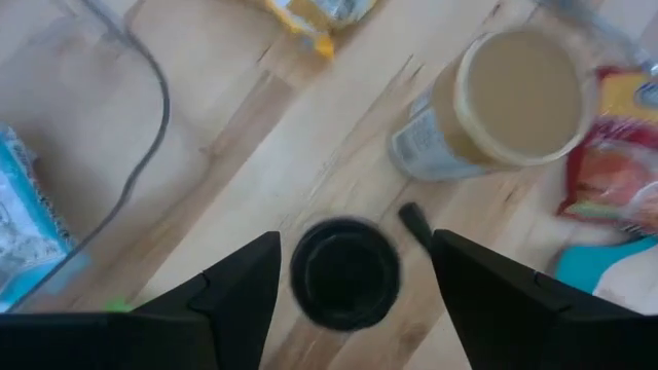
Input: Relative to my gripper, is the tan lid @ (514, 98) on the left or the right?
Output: Right.
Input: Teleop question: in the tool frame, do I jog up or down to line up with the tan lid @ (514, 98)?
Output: Up.
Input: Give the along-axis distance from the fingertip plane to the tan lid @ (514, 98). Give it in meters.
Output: 0.040 meters.
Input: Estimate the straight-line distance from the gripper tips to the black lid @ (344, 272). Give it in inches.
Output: 0.9 inches.
